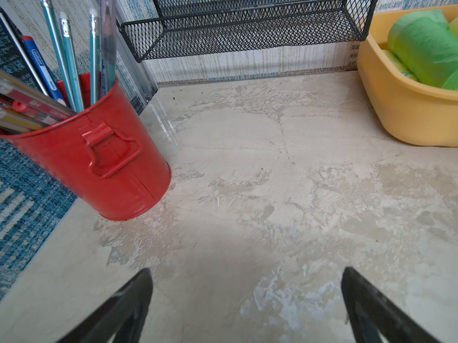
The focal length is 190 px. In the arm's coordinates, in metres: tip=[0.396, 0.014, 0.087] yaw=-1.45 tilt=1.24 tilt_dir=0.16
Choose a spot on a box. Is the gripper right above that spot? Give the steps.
Box: pixel (446, 118)
Where the gripper would land: (258, 305)
Offset right in the picture: about 0.180 m
Offset up in the picture: about 0.120 m
Picture right, in the arm's axes = (cos(yaw), sin(yaw)) = (cos(-1.45), sin(-1.45)) = (0.121, -0.993)
Picture up, in the arm's axes = (-sin(yaw), cos(yaw)) = (0.993, 0.121)
Move = offset right * picture right + offset up * picture up = 0.180 * (0.121, -0.993) + 0.120 * (0.993, 0.121) = (0.141, -0.164) m
New position = tip + move = (0.396, 0.014) + (0.141, -0.164) = (0.537, -0.150) m
Distance to move = sqrt(0.141^2 + (-0.164)^2) = 0.216 m
Lined up (within 0.02 m)? 0.216 >= 0.02, so no
